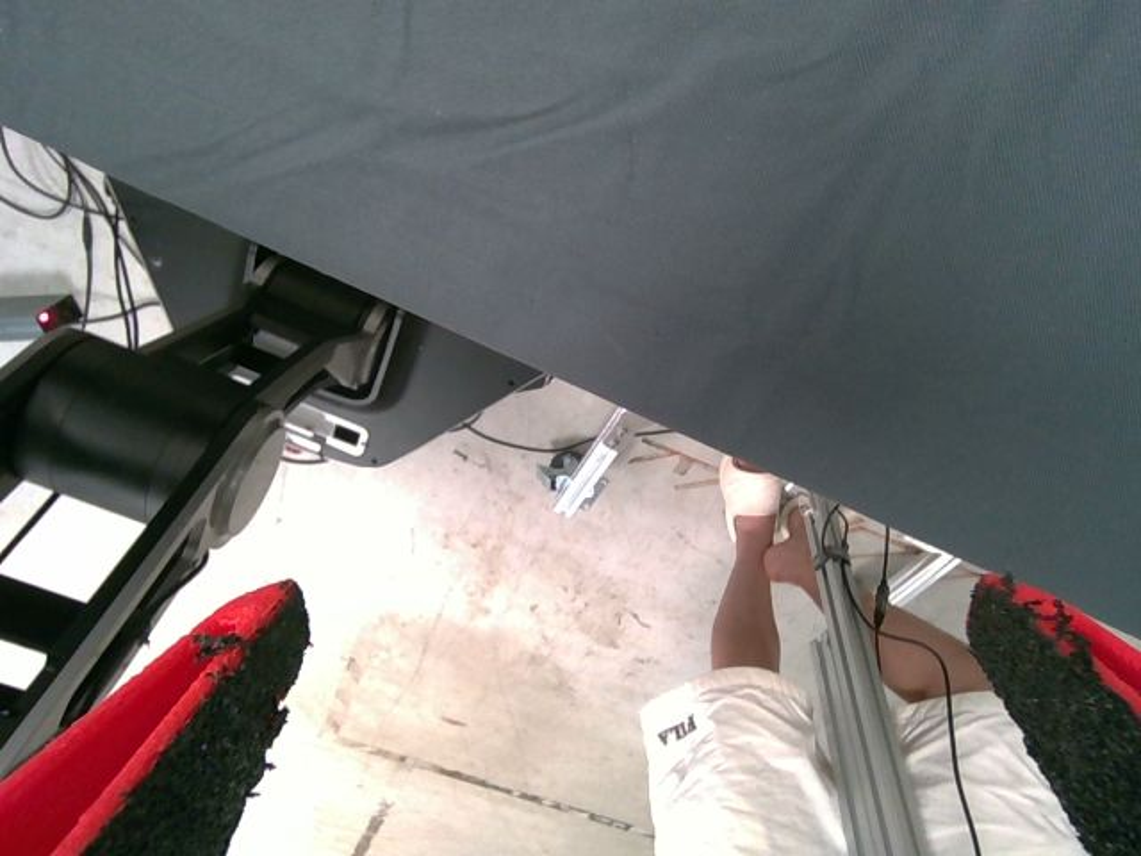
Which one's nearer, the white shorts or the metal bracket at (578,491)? The white shorts.
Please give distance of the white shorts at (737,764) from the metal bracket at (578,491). 57.3 cm.
